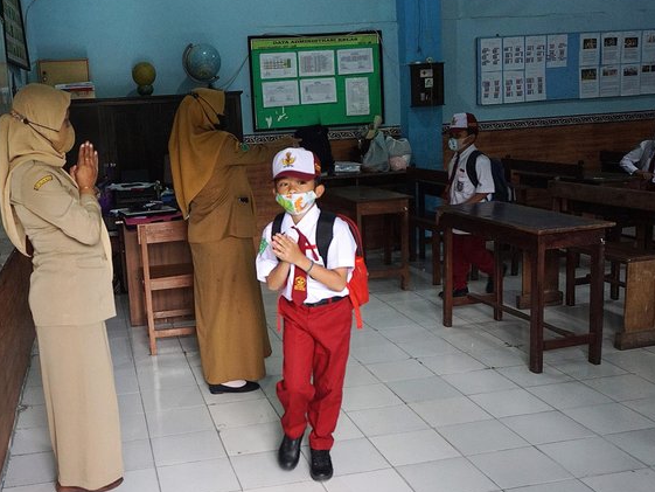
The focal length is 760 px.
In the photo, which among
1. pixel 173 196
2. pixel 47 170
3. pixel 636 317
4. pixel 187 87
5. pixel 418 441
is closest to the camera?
pixel 47 170

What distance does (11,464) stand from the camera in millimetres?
3231

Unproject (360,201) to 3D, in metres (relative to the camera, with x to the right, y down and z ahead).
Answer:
(0.25, -0.34, 5.76)

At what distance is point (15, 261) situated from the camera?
4.29m

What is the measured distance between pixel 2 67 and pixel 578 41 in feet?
18.7

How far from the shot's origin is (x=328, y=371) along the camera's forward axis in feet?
9.71

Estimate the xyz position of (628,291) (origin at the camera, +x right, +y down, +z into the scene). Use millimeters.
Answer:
(1733, 262, 4424)

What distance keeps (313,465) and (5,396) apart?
142 cm

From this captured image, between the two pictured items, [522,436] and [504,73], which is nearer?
[522,436]

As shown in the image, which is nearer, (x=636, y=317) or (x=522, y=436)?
(x=522, y=436)

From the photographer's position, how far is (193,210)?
157 inches

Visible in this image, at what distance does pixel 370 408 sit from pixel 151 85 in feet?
12.6

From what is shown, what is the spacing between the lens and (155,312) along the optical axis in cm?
490

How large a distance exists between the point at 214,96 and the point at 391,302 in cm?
244

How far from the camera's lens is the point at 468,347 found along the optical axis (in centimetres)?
457

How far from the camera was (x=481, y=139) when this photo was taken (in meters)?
7.64

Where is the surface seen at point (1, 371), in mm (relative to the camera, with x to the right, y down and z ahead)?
(-1435, 550, 3330)

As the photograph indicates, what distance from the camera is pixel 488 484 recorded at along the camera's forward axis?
9.62 feet

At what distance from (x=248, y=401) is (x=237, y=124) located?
317 centimetres

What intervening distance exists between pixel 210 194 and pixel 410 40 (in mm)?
3888

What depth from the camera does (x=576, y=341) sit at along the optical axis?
4.24 meters

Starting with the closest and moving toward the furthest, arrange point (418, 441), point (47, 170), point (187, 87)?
point (47, 170)
point (418, 441)
point (187, 87)

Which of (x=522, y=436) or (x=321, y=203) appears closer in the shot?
(x=522, y=436)
